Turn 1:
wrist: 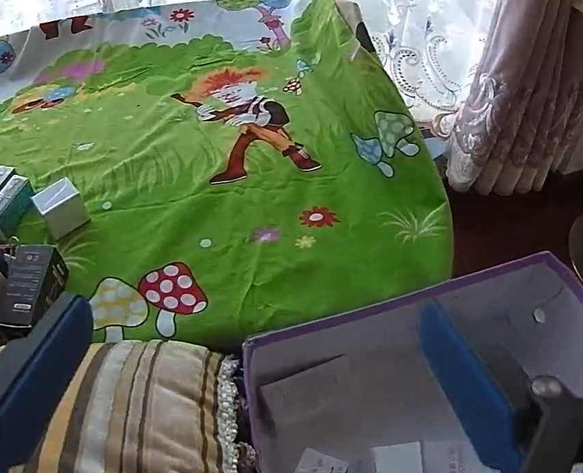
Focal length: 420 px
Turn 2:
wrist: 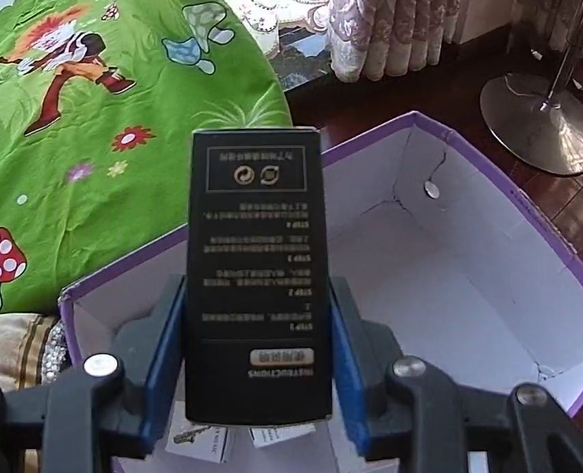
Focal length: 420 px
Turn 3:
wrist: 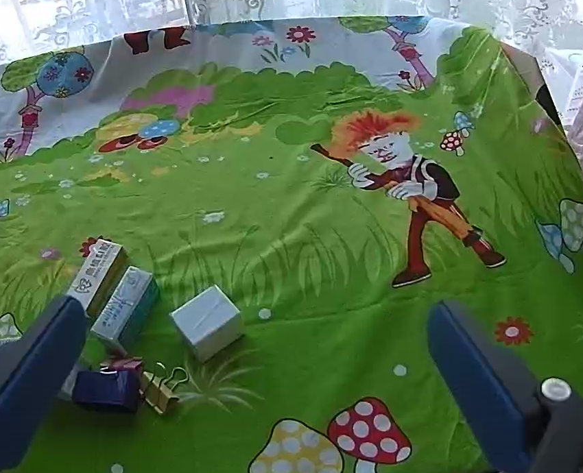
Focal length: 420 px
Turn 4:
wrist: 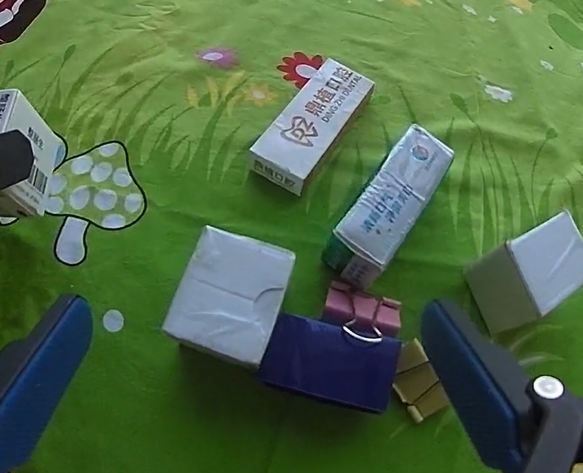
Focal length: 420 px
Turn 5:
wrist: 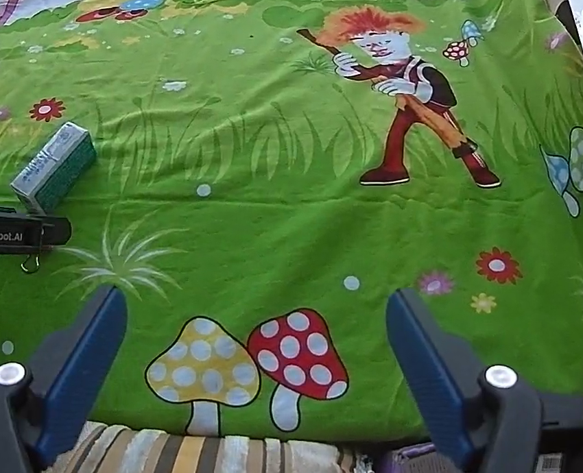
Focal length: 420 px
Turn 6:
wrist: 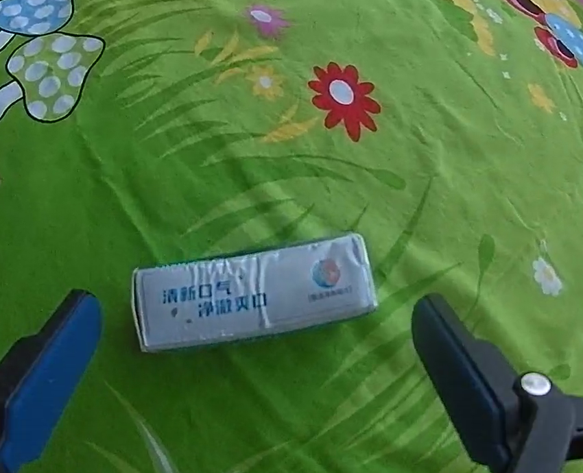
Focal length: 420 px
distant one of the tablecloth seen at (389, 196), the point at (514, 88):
the point at (514, 88)
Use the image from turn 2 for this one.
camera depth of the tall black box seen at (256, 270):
10.9cm
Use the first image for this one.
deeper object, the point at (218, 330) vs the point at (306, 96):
the point at (306, 96)
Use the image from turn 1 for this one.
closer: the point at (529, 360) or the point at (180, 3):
the point at (529, 360)
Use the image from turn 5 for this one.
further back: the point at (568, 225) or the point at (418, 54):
the point at (418, 54)
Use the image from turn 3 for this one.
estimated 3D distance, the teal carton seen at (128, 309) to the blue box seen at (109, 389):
6.9cm
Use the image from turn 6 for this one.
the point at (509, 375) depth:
8.2cm
